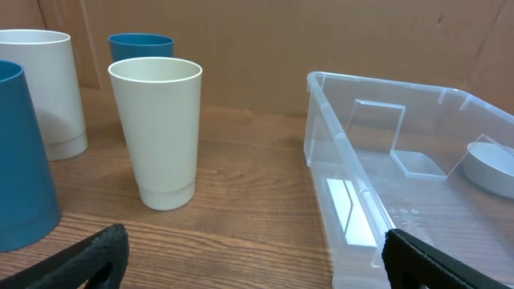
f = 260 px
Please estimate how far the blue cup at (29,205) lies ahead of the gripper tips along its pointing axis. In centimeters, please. 12.6
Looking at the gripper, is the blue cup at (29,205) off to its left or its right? left
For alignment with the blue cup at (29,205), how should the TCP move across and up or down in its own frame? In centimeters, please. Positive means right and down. (-22.0, 9.0)
